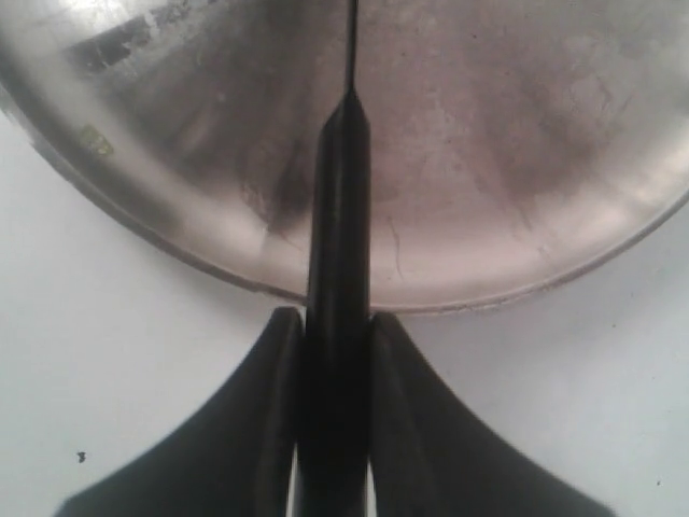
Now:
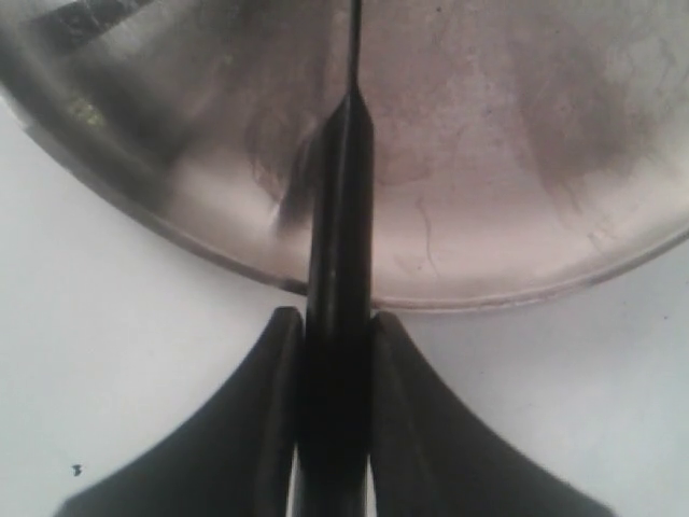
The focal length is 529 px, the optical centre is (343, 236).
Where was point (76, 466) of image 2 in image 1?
[81, 454]
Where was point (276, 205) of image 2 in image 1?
[263, 222]
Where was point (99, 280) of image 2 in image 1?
[104, 289]
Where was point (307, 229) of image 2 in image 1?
[286, 244]
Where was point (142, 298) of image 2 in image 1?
[141, 305]
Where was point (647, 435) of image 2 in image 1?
[593, 432]
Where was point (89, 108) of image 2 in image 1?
[100, 139]
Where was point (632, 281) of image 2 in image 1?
[575, 292]
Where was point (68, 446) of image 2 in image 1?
[72, 437]
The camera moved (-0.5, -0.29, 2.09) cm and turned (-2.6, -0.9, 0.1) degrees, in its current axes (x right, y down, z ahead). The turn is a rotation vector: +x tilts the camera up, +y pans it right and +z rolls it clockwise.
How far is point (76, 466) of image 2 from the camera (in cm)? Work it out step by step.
In image 1: (81, 454)
Lens distortion: small
Without the rotation = (81, 454) rotated by (2.6, 0.9, -0.1) degrees = (96, 425)
Disparity in y = 425 - 466 = -41 px
Pixels from centre = 425 - 236 = 189 px
Depth = (focal length * move down - pixels from centre * move ahead) / disparity = (529 * (-0.29) - 189 * 2.09) / (-41) = (-153.41 - 395.01) / (-41) = -548.42 / (-41) = 13.4 cm
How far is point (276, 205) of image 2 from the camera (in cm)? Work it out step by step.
In image 1: (263, 222)
Lens distortion: small
Without the rotation = (263, 222) rotated by (2.6, 0.9, -0.1) degrees = (271, 198)
Disparity in y = 198 - 205 = -7 px, too small to triangulate
Estimated depth: about 13.5 cm
